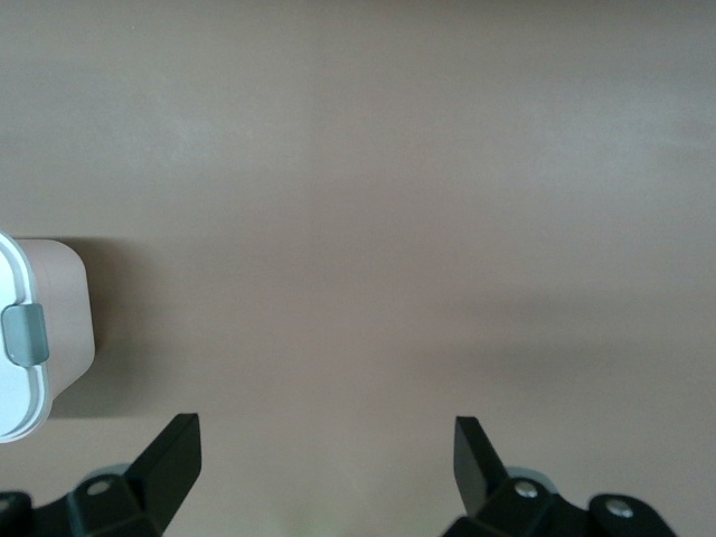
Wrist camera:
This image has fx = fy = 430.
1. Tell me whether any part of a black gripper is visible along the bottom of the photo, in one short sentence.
Yes, black gripper parts are visible along the bottom.
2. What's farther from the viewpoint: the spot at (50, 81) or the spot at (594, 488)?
spot at (594, 488)
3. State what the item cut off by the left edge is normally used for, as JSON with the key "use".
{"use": "storing things"}
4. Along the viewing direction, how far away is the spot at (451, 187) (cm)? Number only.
57.8
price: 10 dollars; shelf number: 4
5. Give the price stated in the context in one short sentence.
The price is 10 dollars.
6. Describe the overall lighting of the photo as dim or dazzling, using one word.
Dim
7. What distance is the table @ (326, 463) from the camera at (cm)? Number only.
64.0
